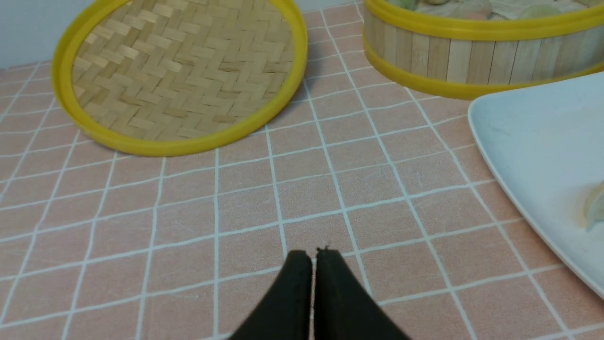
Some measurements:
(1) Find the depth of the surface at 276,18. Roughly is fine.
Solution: 0.46 metres
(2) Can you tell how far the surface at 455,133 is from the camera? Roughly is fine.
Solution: 0.36 metres
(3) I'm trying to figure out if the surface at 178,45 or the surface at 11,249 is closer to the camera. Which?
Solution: The surface at 11,249
